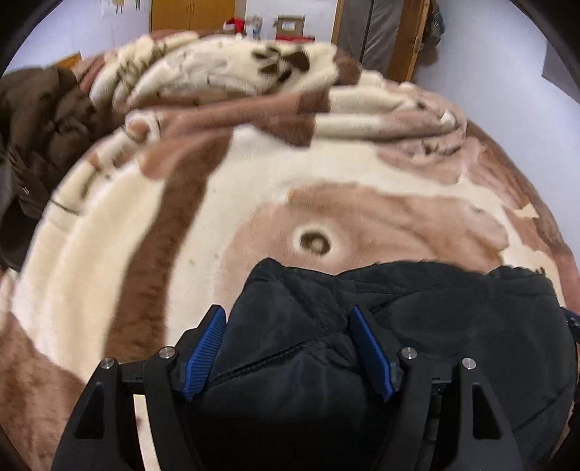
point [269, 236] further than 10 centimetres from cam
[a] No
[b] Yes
b
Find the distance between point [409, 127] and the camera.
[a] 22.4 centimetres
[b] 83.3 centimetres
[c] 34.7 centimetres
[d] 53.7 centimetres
c
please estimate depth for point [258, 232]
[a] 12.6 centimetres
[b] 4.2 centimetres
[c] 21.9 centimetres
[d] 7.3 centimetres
c
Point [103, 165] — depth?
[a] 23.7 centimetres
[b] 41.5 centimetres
a
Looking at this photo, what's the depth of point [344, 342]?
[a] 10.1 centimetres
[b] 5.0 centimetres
a
